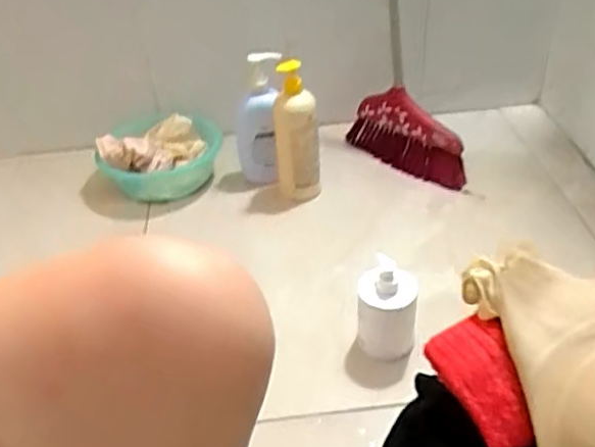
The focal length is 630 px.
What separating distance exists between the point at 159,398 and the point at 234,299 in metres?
0.06

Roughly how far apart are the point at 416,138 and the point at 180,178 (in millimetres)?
490

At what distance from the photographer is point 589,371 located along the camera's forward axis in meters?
0.32

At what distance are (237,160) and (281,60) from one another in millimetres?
285

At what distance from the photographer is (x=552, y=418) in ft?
1.03

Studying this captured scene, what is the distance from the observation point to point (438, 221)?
1.25 m

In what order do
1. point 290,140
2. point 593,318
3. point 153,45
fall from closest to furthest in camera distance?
point 593,318 → point 290,140 → point 153,45

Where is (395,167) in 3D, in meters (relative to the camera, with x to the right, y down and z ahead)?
(0.213, -0.121, 1.376)

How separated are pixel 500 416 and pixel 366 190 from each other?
107.5 centimetres

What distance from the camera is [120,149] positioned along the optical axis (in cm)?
127.3

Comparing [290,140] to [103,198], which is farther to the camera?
[103,198]

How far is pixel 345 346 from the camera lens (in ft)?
3.10

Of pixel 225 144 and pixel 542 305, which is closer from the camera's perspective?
pixel 542 305

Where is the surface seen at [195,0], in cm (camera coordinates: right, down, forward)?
(-19.3, -42.3, 120.7)

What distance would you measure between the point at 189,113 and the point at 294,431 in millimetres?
758

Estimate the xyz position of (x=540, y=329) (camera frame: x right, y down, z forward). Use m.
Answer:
(0.129, 0.056, 0.336)

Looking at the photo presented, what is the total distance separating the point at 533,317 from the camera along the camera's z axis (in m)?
0.34

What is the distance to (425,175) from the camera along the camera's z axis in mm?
1343

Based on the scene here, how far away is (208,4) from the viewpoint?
1188mm

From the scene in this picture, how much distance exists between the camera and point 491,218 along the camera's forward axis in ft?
3.77

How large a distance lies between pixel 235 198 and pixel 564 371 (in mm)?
976

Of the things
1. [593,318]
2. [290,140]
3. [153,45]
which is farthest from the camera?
[153,45]

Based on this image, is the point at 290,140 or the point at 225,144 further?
the point at 225,144
